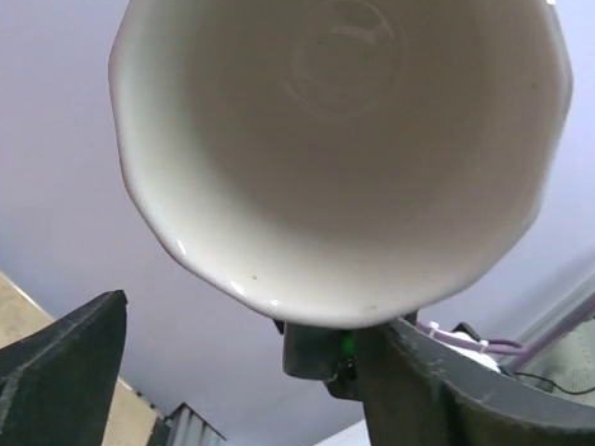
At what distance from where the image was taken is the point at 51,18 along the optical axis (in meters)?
0.67

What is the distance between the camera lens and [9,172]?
714mm

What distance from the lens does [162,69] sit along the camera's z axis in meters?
0.10

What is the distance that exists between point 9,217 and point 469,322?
0.73 metres

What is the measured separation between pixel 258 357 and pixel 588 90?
2.037 feet

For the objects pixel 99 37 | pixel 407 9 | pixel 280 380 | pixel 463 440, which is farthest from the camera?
pixel 280 380

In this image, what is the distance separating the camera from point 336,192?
0.12 metres

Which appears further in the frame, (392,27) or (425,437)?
(392,27)

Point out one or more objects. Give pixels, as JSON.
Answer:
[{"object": "mug", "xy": [340, 103]}]

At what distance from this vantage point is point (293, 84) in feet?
0.38

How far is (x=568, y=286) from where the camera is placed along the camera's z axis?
0.78 m

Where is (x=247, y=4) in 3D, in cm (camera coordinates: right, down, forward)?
(-1.0, -4.5, 10.1)

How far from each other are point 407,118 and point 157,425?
0.74 meters

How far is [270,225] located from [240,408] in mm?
763

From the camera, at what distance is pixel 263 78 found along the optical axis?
113 millimetres

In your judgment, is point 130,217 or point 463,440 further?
point 130,217

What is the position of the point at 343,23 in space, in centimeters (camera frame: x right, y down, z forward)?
(1.0, -4.4, 10.9)

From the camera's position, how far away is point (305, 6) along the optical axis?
0.11 m
